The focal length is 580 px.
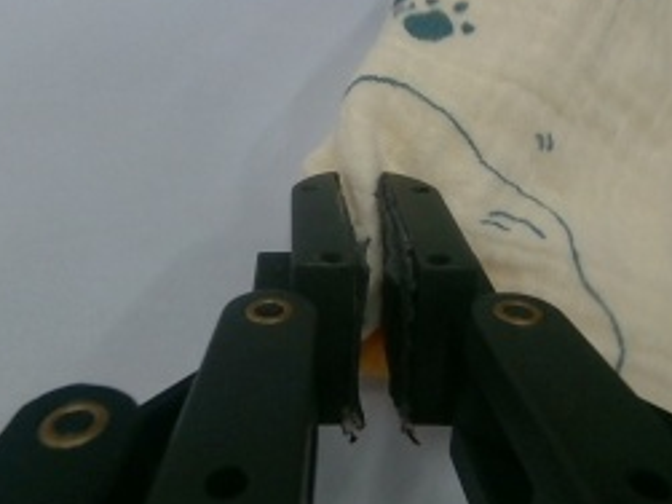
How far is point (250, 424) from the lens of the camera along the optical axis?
0.191ft

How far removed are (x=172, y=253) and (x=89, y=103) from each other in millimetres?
43

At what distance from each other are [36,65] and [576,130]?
5.25 inches

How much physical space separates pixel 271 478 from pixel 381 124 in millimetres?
90

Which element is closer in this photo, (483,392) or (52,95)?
(483,392)

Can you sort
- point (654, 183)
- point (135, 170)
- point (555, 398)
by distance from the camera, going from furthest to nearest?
1. point (654, 183)
2. point (135, 170)
3. point (555, 398)

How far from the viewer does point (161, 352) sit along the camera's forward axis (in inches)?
4.37

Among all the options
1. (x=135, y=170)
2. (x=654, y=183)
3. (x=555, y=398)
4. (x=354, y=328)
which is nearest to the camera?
(x=555, y=398)

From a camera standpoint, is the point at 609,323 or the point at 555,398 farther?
the point at 609,323

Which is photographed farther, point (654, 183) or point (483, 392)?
point (654, 183)

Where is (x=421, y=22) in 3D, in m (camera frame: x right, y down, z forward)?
(0.022, -0.059, 0.148)

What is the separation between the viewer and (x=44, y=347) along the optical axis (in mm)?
108

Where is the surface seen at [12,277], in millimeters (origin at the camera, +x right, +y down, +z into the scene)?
(-64, 5, 113)

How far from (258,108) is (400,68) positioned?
0.04m

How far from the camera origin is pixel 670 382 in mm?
122

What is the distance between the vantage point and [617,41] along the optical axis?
165mm

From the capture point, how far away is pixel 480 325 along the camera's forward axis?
0.07 metres

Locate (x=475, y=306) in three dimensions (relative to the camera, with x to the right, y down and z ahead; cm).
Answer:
(1.8, 0.7, 7.7)

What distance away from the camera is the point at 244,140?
0.13 meters

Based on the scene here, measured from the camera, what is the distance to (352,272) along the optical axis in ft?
0.27

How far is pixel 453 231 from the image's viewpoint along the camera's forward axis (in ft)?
0.30

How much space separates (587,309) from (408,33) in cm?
7.8

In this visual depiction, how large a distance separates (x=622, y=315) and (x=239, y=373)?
96mm
